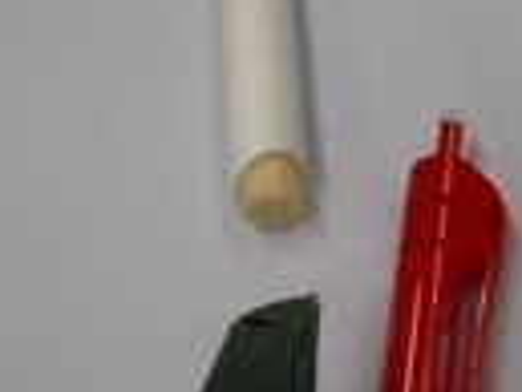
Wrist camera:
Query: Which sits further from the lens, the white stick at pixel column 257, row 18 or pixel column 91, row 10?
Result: pixel column 91, row 10
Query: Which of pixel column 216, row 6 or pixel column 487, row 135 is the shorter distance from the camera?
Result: pixel column 487, row 135
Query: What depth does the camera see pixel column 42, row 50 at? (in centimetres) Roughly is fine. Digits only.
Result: 19
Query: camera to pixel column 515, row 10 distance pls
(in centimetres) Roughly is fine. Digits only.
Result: 16
